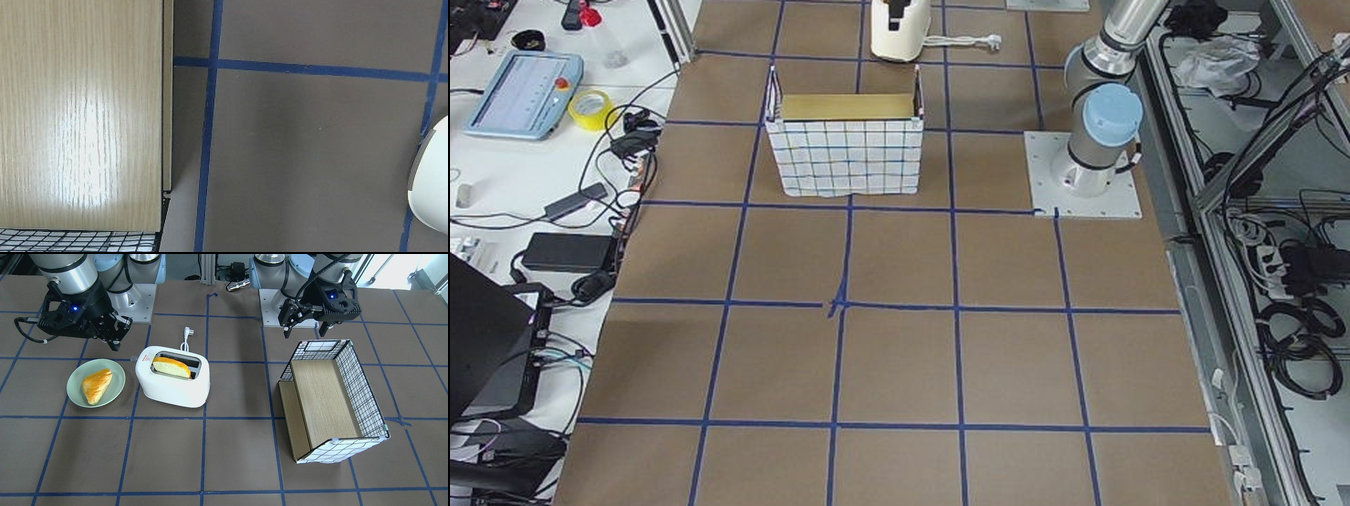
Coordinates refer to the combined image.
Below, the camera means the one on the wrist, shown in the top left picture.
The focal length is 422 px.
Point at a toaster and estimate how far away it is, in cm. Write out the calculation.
Location: (444, 185)
Endpoints: (440, 120), (440, 232)
Apparent span = 232 - 120 = 112 px
Real span: about 12.4 cm
Depth = focal length * real span / apparent span = 422 * 12.4 / 112 = 46.7 cm
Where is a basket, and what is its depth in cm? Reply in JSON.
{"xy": [129, 248], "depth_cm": 41.0}
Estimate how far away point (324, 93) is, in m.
0.469
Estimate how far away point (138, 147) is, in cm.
44.0
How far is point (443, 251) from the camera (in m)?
0.487
